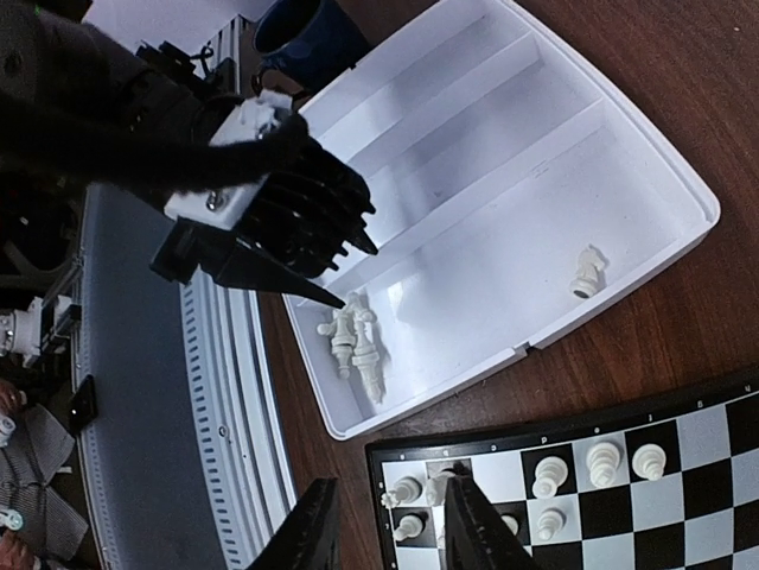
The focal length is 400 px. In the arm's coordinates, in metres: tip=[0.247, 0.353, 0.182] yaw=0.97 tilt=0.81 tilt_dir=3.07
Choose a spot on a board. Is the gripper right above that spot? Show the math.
Board: pixel (691, 519)
Spot straight below the gripper: (514, 430)
Offset right in the image ≈ 0.110 m
Offset up in the image ≈ -0.064 m
Image right, in the arm's axes = (cos(yaw), sin(yaw)) = (cos(0.97), sin(0.97)) = (0.565, 0.825)
Image up, in the arm's axes = (-sin(yaw), cos(yaw)) = (-0.825, 0.565)
Move = offset right × image right + offset up × image up = 0.110 × (0.565, 0.825) + (-0.064) × (-0.825, 0.565) = (0.115, 0.055) m
Target = tip + move = (0.247, 0.353) + (0.115, 0.055) = (0.362, 0.408) m
Distance to move = √(0.115² + 0.055²) = 0.127 m
Lined up (within 0.02 m)? 0.127 ≥ 0.02, so no
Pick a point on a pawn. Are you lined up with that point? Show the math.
Pawn: pixel (412, 525)
Spot straight below the gripper: (514, 430)
Offset right in the image ≈ -0.066 m
Offset up in the image ≈ -0.066 m
Image right, in the arm's axes = (cos(yaw), sin(yaw)) = (cos(0.97), sin(0.97)) = (0.565, 0.825)
Image up, in the arm's axes = (-sin(yaw), cos(yaw)) = (-0.825, 0.565)
Move = offset right × image right + offset up × image up = -0.066 × (0.565, 0.825) + (-0.066) × (-0.825, 0.565) = (0.017, -0.092) m
Target = tip + move = (0.247, 0.353) + (0.017, -0.092) = (0.264, 0.261) m
Distance to move = √(0.017² + (-0.092)²) = 0.094 m
Lined up (within 0.02 m)? 0.094 ≥ 0.02, so no
